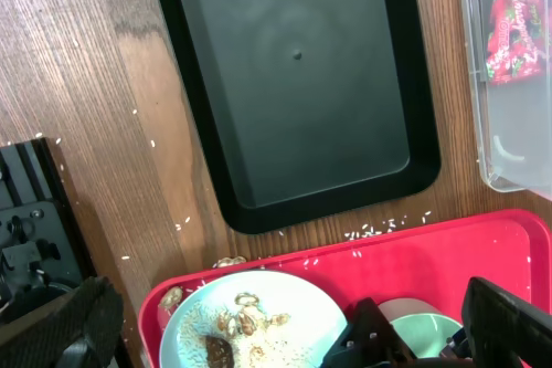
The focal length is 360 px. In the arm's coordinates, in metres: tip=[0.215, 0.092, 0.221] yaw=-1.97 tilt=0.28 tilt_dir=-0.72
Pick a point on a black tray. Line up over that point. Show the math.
Black tray: pixel (292, 93)
Where the gripper would land: (267, 157)
Error right in the picture ≈ 0.021 m
Error up in the picture ≈ 0.058 m
Picture right, in the arm's axes = (cos(yaw), sin(yaw)) = (cos(-1.97), sin(-1.97)) = (-0.389, -0.921)
Picture up, in the arm's axes = (-sin(yaw), cos(yaw)) = (0.921, -0.389)
Move = error right × picture right + error up × picture up = 0.021 × (-0.389, -0.921) + 0.058 × (0.921, -0.389) = (0.045, -0.042) m
Target = tip + move = (0.215, 0.092) + (0.045, -0.042) = (0.260, 0.050) m
Length of the move = √(0.045² + (-0.042)²) = 0.062 m
Lined up to begin with (within 0.02 m)? 0.062 ≥ 0.02, so no
